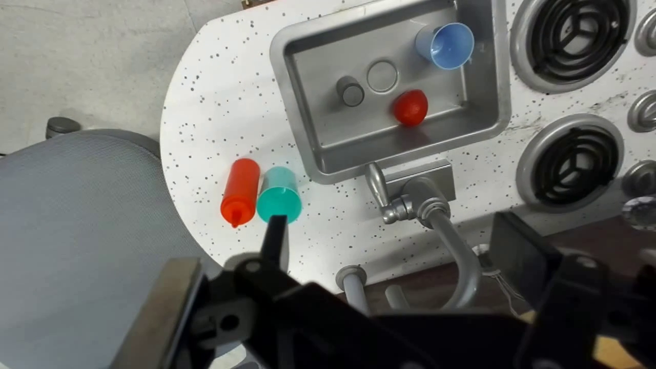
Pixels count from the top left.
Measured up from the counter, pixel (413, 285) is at 1.9 cm.
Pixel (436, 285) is 3.0 cm above the counter.
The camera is 41.3 cm above the counter.
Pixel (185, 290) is 33.6 cm above the counter.
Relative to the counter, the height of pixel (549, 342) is 36.5 cm.
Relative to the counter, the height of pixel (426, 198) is 5.9 cm.
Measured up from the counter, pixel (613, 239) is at 2.5 cm.
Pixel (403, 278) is 0.0 cm above the counter.
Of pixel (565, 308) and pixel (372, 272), pixel (372, 272) is lower.
